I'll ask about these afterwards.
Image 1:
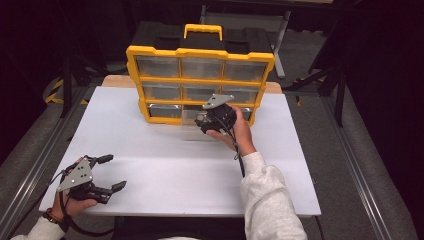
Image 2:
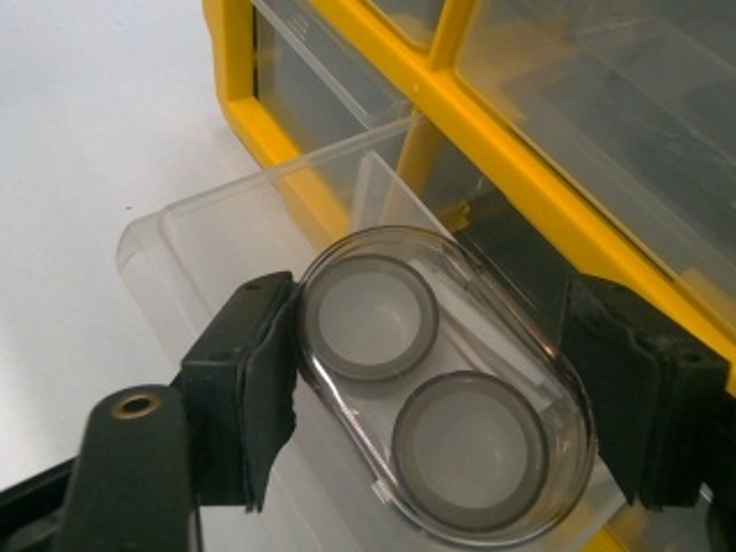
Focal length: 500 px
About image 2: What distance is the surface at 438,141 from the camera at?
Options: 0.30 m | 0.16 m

0.16 m

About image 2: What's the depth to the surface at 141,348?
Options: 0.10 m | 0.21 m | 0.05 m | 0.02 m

0.21 m

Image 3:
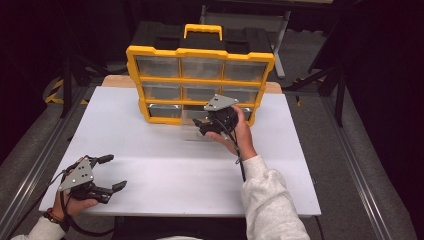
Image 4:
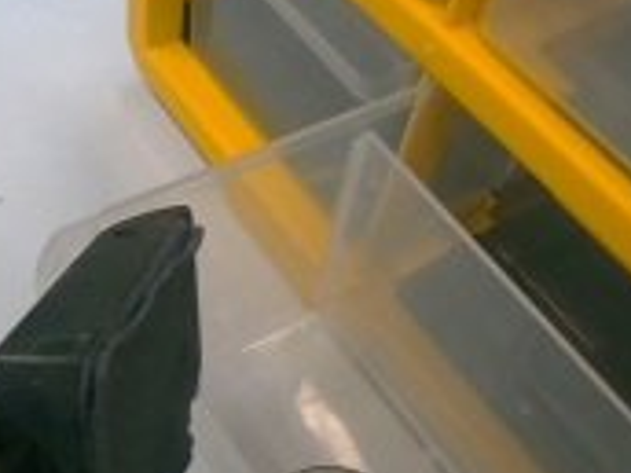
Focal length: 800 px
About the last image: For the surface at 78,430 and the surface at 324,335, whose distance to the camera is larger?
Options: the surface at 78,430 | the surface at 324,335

the surface at 324,335

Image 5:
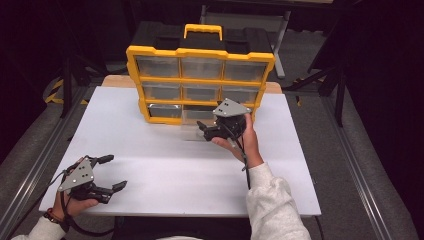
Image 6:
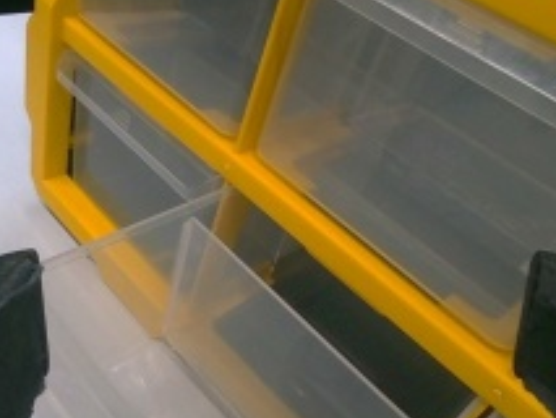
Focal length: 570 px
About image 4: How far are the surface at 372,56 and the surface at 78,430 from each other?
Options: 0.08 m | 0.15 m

0.15 m

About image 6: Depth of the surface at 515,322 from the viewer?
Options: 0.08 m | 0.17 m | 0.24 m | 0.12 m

0.17 m

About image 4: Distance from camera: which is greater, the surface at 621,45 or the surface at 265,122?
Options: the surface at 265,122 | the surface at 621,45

the surface at 265,122

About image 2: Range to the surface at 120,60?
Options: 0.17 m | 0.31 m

0.31 m

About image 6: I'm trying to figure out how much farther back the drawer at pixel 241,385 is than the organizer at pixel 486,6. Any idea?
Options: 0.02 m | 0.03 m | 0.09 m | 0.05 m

0.09 m

